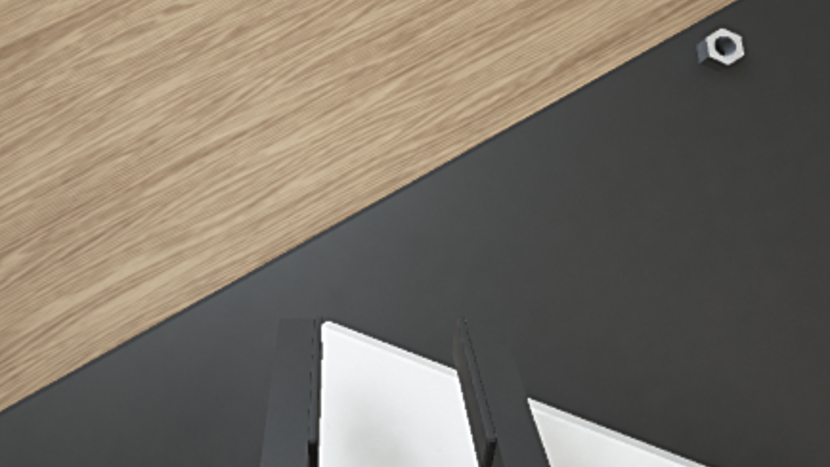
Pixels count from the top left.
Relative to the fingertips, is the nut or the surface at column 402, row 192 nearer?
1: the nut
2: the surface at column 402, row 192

2

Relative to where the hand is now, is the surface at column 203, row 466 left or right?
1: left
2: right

1

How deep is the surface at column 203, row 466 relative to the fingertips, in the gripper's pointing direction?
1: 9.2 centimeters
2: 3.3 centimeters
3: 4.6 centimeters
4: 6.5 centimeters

2

